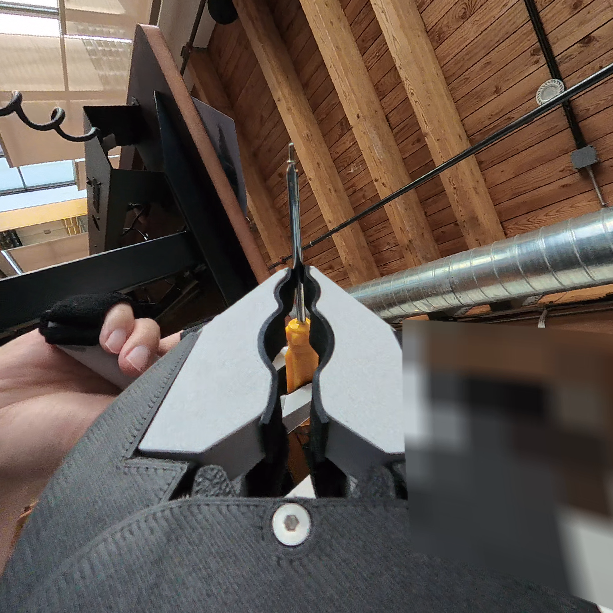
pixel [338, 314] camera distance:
4 inches
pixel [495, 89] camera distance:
81 inches
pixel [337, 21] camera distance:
99 inches
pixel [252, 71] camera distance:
143 inches
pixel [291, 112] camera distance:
120 inches
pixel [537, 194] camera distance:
84 inches
